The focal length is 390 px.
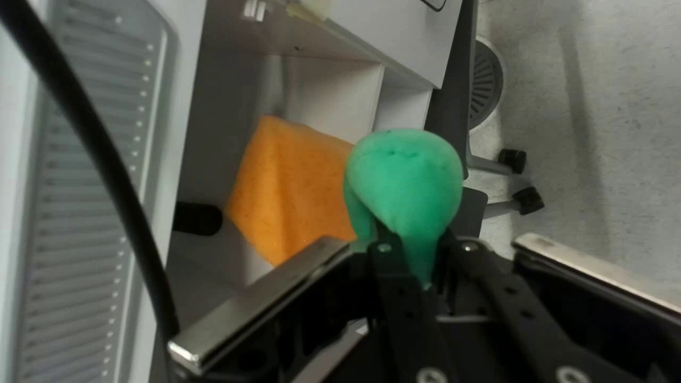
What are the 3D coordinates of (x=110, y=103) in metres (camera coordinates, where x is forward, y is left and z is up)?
(0.136, 0.080, 0.031)

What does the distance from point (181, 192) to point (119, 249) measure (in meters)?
0.313

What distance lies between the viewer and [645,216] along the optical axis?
2.413ft

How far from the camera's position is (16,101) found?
4.46 inches

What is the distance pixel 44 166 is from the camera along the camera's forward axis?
0.123m

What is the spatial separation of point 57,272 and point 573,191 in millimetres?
877

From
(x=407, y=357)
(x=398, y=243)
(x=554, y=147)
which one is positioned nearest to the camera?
(x=407, y=357)

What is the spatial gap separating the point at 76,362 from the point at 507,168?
2.634 feet

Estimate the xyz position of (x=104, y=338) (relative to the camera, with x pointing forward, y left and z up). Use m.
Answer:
(0.155, 0.094, -0.058)

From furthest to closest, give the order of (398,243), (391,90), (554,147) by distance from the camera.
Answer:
(554,147) > (391,90) > (398,243)

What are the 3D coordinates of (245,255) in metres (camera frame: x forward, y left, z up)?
(0.394, 0.096, -0.064)

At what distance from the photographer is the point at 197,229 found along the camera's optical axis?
399 millimetres

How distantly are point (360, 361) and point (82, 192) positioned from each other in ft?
0.365

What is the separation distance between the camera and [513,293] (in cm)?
9.8

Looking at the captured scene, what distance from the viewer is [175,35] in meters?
0.154

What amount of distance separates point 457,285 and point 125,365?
14.3cm

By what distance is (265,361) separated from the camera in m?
0.088

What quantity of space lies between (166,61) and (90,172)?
5.1 cm

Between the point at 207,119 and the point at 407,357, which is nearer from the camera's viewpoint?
the point at 407,357

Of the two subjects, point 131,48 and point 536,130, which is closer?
point 131,48

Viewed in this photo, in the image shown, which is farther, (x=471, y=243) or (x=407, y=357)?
(x=471, y=243)

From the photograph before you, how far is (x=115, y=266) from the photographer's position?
0.496 ft

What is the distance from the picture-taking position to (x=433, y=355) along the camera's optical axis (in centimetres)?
7.5
